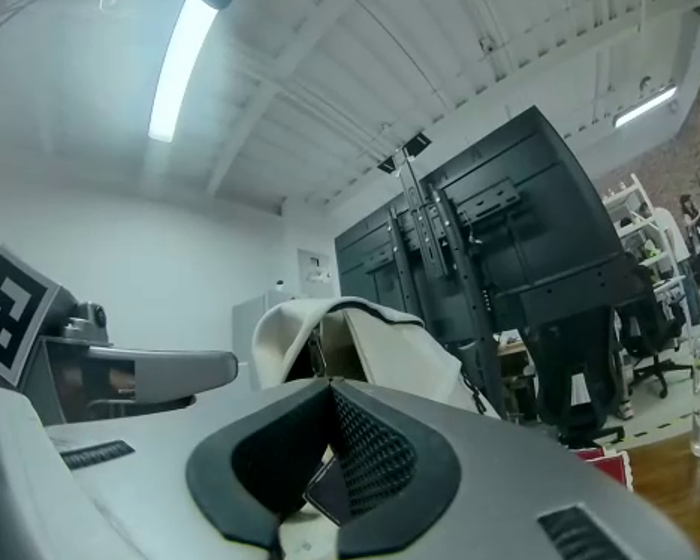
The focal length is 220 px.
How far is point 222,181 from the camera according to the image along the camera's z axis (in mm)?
2270

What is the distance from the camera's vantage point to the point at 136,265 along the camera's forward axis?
1.514 metres

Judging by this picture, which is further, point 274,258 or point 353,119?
point 274,258

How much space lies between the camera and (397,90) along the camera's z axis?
167.7 cm

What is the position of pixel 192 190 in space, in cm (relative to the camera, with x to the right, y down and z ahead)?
(-174.9, -97.3, 204.7)

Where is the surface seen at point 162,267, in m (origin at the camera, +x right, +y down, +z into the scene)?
(-1.713, -0.090, 1.676)

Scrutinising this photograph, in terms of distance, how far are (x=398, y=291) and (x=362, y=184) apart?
2.171 meters

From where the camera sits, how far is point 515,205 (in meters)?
0.611

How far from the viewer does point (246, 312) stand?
184.7 centimetres

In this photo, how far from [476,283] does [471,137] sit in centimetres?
265.6

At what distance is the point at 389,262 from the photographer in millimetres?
958

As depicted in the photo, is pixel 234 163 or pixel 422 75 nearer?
pixel 422 75

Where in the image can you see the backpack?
(379, 339)

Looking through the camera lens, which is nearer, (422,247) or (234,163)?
(422,247)

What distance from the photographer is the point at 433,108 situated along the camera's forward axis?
1907 millimetres

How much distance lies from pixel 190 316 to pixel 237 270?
2.187 ft

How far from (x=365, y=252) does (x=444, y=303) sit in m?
0.553

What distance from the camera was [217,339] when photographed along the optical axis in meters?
1.865
